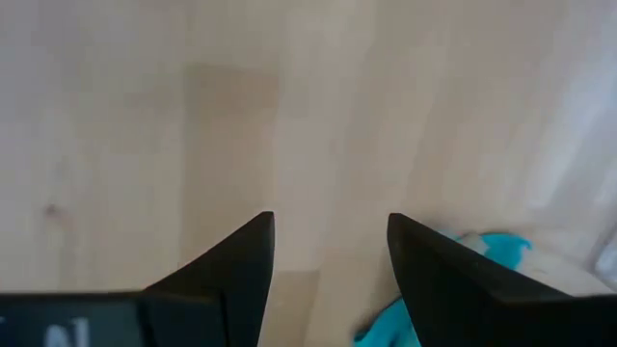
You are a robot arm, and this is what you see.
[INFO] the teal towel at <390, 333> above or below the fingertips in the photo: below
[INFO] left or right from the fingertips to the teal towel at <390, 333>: right
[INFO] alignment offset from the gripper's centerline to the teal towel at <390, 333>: right 5.6 cm, then down 15.8 cm
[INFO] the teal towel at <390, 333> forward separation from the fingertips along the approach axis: 10.0 cm
